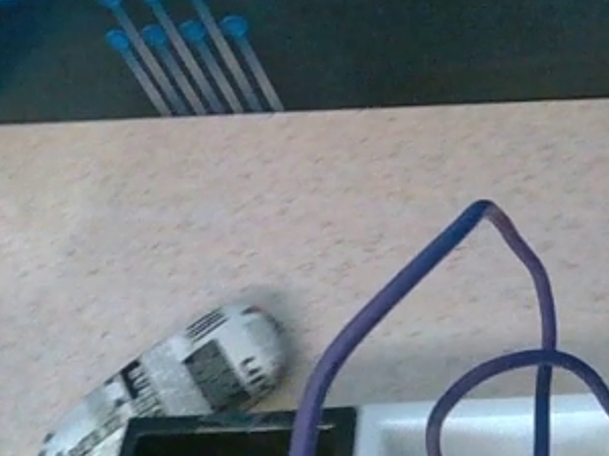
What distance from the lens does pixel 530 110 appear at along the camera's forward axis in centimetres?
52.0

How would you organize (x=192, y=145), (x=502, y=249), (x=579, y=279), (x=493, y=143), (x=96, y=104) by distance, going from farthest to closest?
(x=96, y=104)
(x=192, y=145)
(x=493, y=143)
(x=502, y=249)
(x=579, y=279)

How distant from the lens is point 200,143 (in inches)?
24.92

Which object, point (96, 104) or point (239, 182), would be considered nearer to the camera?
point (239, 182)

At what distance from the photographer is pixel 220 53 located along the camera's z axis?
1.920 ft

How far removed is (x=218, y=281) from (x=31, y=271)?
17.6 cm

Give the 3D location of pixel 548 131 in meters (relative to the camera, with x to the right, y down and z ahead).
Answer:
(0.152, -0.061, 0.503)

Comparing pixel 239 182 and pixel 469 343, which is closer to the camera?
pixel 469 343

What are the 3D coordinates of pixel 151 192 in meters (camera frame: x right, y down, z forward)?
(-0.119, -0.028, 0.618)

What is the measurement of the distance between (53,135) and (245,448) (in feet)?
1.464

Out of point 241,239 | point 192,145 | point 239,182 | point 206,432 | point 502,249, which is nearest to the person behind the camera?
point 206,432

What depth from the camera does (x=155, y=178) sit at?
62.8 centimetres

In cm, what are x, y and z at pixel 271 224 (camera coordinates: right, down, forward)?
(-2.3, -0.2, 54.7)

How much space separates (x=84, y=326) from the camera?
0.556 metres

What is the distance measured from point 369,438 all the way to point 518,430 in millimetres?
60

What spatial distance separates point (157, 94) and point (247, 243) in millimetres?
182

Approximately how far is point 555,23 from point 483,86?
0.071 m

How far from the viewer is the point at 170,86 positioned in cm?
63.8

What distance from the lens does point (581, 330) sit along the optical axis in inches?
16.35

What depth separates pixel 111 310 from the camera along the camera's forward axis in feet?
1.826

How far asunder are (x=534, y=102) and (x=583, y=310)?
16.0cm

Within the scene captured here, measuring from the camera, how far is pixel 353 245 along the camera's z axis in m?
0.508

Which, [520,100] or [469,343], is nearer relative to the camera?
[469,343]
